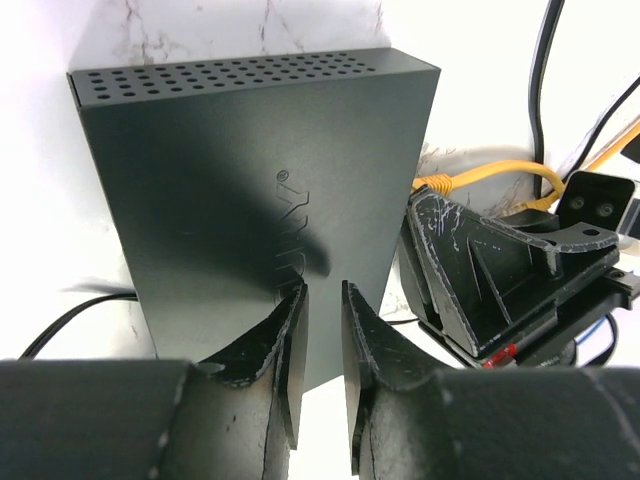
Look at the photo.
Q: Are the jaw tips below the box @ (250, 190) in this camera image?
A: yes
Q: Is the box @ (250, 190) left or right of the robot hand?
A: left
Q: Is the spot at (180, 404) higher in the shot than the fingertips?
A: no
